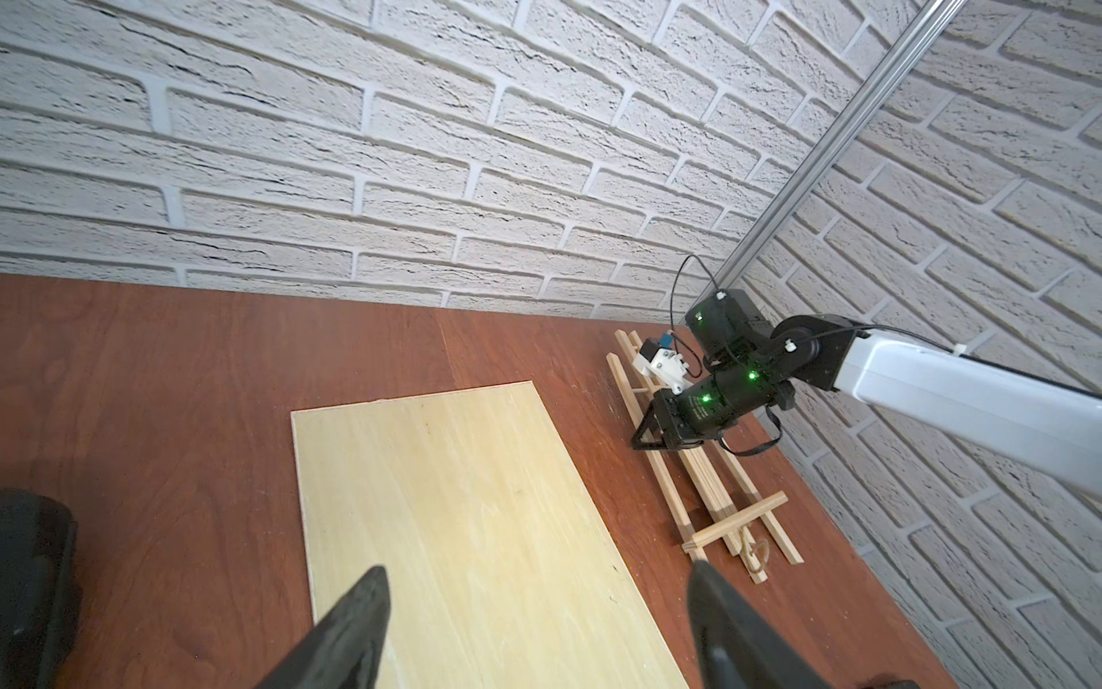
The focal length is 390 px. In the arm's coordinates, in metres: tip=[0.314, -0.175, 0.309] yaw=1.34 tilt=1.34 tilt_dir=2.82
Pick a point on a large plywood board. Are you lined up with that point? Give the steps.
Large plywood board: pixel (442, 489)
Spot straight below the gripper: below the picture
Gap right in the picture: about 0.002 m
Gap up in the picture: about 0.184 m
Picture right, in the arm's axes = (cos(yaw), sin(yaw)) = (cos(1.34), sin(1.34)) = (0.229, 0.973)
Picture up, in the arm's axes = (-sin(yaw), cos(yaw)) = (-0.973, 0.229)
Move = gap right * picture right + gap up * picture up = 0.002 * (0.229, 0.973) + 0.184 * (-0.973, 0.229) = (-0.179, 0.044) m
Target = tip + move = (0.314, -0.175) + (-0.179, 0.044) = (0.135, -0.131) m
Distance to move = sqrt((-0.179)^2 + 0.044^2) = 0.184 m
Lined up (within 0.02 m)? 0.184 >= 0.02, so no
